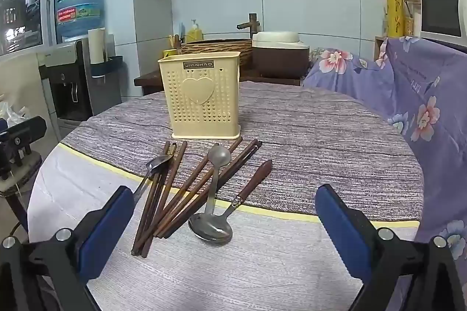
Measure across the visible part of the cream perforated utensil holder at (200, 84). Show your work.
Real span ≈ 13.2 cm
Edge pixels: (165, 95), (238, 95)
Span in pixels = 238 - 165 = 73 px
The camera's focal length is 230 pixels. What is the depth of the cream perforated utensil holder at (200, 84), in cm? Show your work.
Depth = focal length × real span / span in pixels = 230 × 13.2 / 73 = 41.6 cm
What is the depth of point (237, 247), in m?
0.20
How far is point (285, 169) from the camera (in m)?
0.32
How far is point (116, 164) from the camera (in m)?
0.35
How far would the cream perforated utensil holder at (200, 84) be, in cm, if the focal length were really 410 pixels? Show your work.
Depth = focal length × real span / span in pixels = 410 × 13.2 / 73 = 74.1 cm
